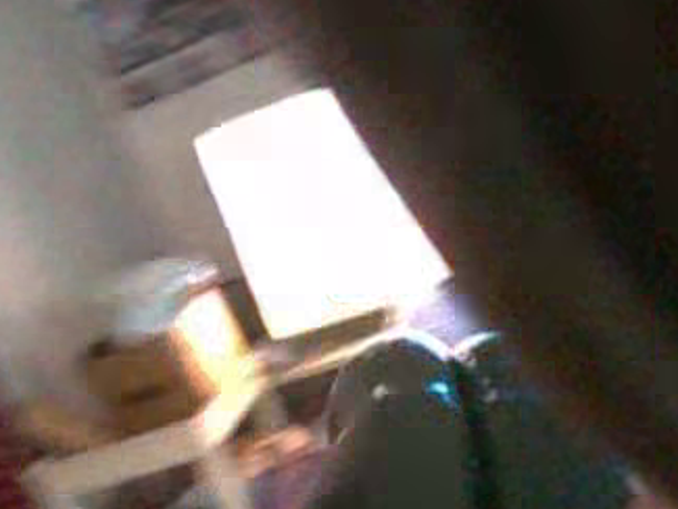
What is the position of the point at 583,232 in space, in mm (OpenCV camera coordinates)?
(15, -1, 51)

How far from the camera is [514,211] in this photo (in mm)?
52

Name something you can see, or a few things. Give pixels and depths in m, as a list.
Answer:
- blurred brownish bar (660, 349): 0.051 m

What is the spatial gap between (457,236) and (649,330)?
1.3 cm

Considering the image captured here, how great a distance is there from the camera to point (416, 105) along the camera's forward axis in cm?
5.2

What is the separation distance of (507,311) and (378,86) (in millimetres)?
16

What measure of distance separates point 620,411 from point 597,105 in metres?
0.019

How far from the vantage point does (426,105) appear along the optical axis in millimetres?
52

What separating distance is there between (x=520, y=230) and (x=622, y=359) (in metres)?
0.010

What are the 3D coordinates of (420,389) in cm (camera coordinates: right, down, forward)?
(0.7, 1.2, 7.6)

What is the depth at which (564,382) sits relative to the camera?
53 millimetres

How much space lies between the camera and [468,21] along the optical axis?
0.050 meters

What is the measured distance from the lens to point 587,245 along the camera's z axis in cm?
5.1

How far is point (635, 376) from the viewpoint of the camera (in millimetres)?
51

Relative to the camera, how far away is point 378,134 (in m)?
0.054
